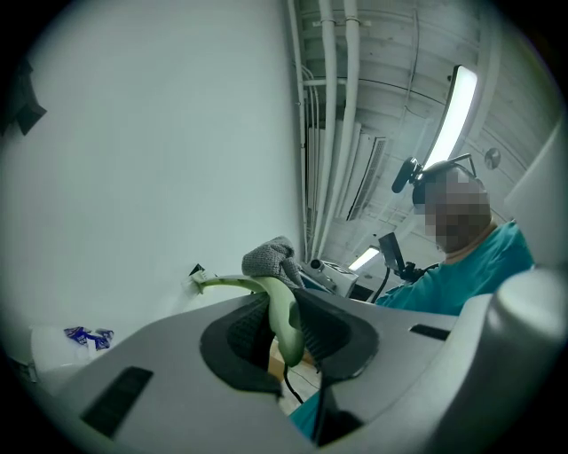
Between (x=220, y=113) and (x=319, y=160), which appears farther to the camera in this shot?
(x=319, y=160)

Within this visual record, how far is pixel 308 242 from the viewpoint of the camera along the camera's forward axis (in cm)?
286.2

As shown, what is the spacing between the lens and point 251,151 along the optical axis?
78.8 cm

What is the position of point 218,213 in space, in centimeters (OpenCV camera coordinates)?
(-37.8, -7.7, 74.6)

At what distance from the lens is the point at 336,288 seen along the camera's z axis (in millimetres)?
216

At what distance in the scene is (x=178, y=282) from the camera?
0.610m

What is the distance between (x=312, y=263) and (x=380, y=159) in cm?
149.0

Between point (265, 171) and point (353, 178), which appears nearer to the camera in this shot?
point (265, 171)

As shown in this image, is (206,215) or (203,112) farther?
(206,215)

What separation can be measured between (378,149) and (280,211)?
1.185m

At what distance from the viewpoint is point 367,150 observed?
108.1 centimetres

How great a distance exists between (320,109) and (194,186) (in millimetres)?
1267

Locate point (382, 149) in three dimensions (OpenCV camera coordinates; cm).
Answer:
(96.4, -75.1, 102.8)

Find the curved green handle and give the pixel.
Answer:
[284,312]

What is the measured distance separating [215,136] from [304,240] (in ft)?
8.095

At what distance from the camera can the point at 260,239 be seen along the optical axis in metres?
1.300

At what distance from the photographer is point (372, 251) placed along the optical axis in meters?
1.976

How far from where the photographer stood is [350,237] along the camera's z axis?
8.190 feet
